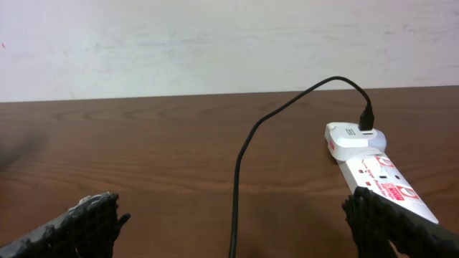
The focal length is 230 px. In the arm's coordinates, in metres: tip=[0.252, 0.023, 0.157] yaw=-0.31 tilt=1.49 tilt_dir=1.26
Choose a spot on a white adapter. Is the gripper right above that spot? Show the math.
White adapter: pixel (370, 171)
Spot straight below the gripper: below the picture
Error right in the picture ~ 0.170 m
Error up in the picture ~ 0.166 m
Picture right, in the arm's axes = (cos(yaw), sin(yaw)) = (cos(-0.31), sin(-0.31)) = (0.952, -0.305)
Picture up, in the arm's axes = (-sin(yaw), cos(yaw)) = (0.305, 0.952)
Move = error right * picture right + error up * picture up = 0.170 * (0.952, -0.305) + 0.166 * (0.305, 0.952) = (0.212, 0.106) m
New position = tip + move = (0.252, 0.023) + (0.212, 0.106) = (0.464, 0.129) m
Distance to move = sqrt(0.212**2 + 0.106**2) = 0.237 m
Lined up (within 0.02 m)? 0.237 >= 0.02, so no
